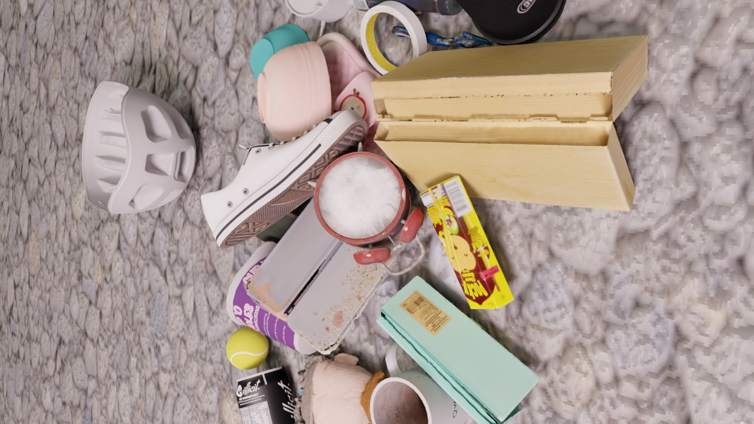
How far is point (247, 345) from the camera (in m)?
0.819
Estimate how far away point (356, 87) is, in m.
0.700
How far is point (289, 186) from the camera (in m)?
0.644
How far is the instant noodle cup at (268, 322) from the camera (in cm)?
75.5
